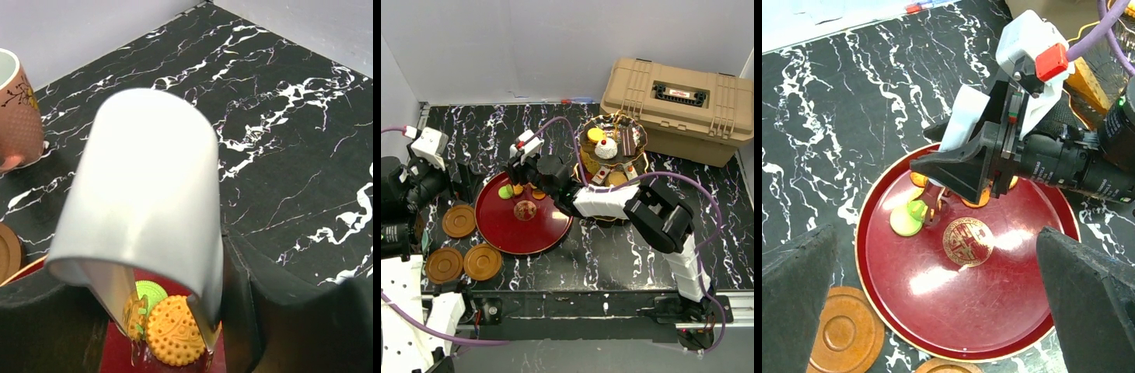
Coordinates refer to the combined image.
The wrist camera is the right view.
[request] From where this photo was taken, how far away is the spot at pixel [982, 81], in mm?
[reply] 597
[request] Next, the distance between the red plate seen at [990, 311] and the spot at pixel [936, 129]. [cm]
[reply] 24.0
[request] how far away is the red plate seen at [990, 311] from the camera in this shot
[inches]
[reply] 17.0
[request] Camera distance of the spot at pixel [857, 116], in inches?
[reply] 21.5
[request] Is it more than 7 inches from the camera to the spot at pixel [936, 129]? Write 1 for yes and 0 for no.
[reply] 1
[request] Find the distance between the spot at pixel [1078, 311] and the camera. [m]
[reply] 0.106
